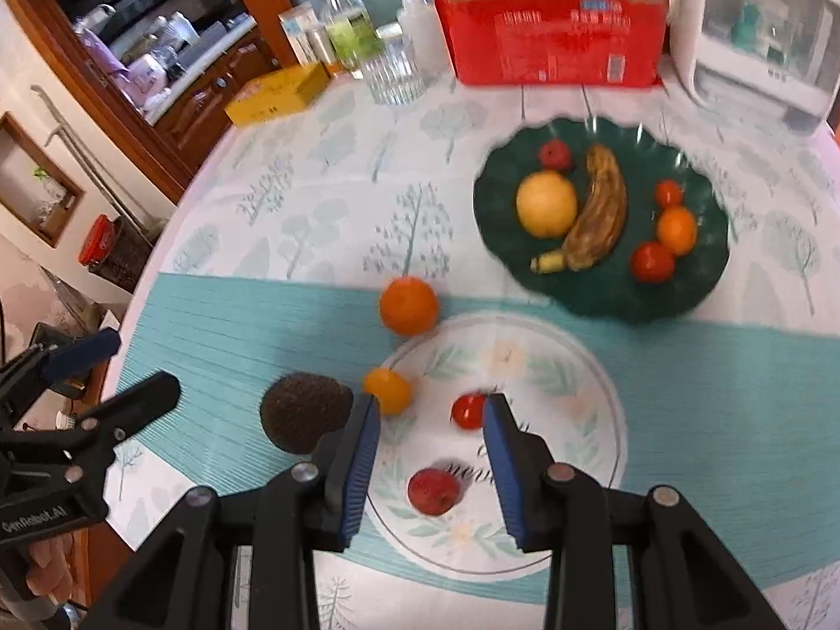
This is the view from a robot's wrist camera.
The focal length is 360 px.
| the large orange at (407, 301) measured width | 4.6 cm |
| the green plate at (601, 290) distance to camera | 26.4 cm |
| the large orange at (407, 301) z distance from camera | 26.8 cm |
